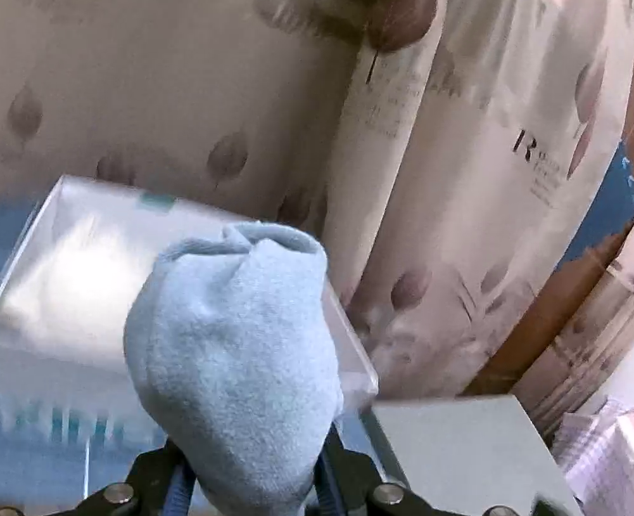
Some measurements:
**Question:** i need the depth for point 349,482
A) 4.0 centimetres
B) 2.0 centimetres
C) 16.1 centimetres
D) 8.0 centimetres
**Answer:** D)

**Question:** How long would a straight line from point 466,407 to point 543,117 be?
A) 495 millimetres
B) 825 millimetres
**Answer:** A)

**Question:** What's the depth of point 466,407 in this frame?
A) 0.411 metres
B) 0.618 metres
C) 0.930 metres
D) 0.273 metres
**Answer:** B)

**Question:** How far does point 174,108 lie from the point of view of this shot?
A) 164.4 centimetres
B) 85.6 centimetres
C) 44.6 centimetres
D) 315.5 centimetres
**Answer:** C)

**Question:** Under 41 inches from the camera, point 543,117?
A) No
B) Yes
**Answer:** B)

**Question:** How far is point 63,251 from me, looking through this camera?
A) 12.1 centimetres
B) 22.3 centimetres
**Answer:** B)

